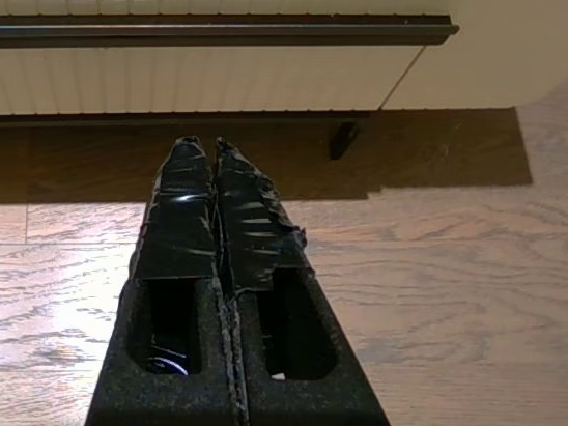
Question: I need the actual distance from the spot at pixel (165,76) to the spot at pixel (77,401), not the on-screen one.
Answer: 32.2 cm.

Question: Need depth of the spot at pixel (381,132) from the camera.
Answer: 78.6 cm.

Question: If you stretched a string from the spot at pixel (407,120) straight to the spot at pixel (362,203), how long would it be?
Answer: 11.8 cm.

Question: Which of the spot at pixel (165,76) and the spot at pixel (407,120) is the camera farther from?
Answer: The spot at pixel (407,120).

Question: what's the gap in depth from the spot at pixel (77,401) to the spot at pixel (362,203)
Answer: 13.1 cm.

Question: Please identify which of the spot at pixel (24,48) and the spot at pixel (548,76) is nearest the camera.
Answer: The spot at pixel (24,48).

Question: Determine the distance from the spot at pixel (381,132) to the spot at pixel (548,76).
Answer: 19.8 cm.

